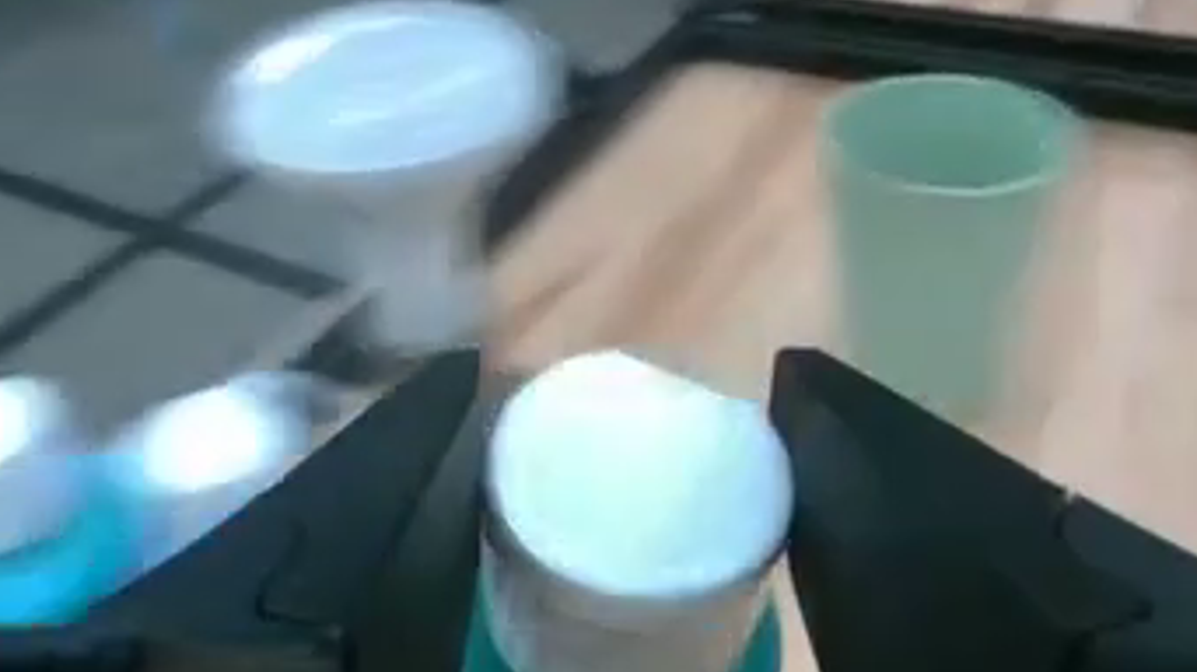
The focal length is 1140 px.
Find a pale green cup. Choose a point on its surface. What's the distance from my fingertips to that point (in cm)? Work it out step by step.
Where the fingertips would meet: at (647, 398), depth ≈ 11.0 cm
Pale green cup: at (943, 141), depth ≈ 40.8 cm
Ahead = object depth - fingertip depth = 40.8 - 11.0 = 29.8 cm
Right of the fingertips ≈ 13.4 cm
Down from the fingertips ≈ -4.0 cm
Total distance = √(ahead² + right² + down²) = √(29.8² + 13.4² + (-4.0)²) = 32.9 cm
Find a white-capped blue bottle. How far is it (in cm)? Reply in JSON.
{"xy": [12, 551], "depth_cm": 21.3}
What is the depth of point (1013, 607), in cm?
6.3
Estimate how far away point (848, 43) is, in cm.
64.6
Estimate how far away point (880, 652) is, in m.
0.080
